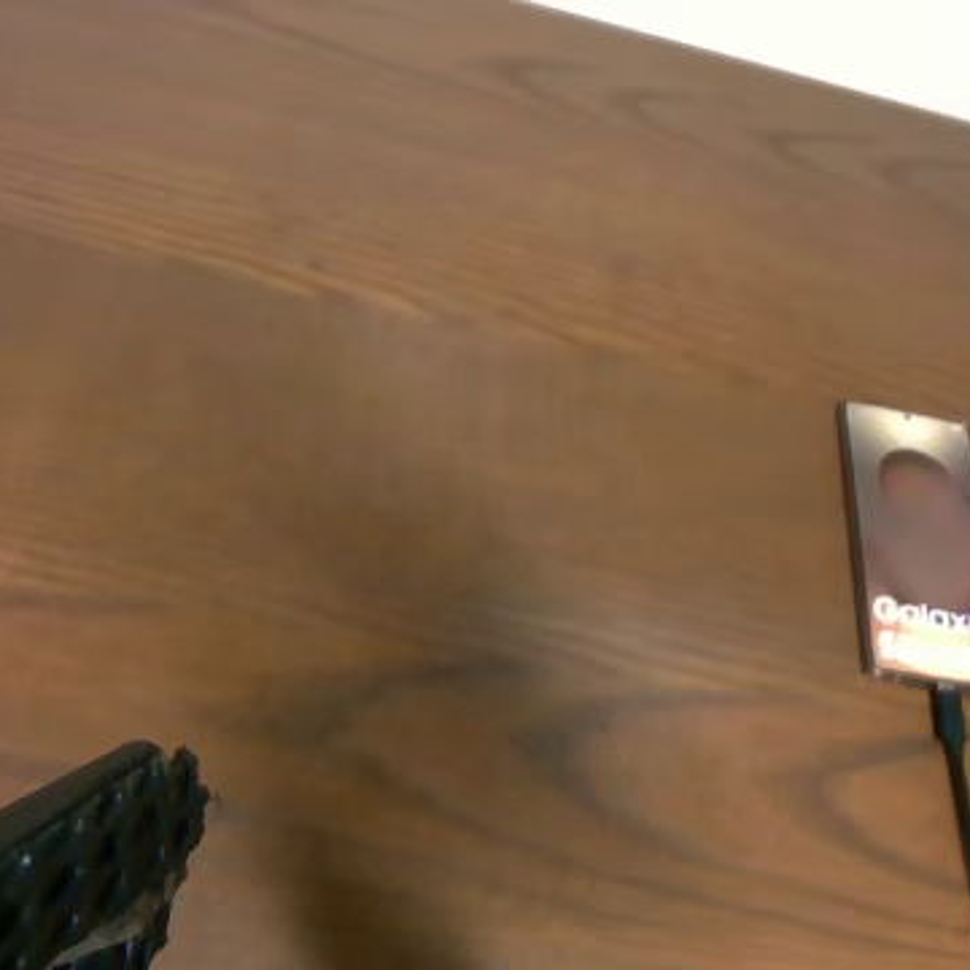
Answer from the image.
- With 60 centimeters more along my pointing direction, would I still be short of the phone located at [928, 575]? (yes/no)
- no
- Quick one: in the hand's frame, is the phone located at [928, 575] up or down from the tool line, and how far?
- down by 15.6 centimeters
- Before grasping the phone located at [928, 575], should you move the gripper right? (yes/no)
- yes
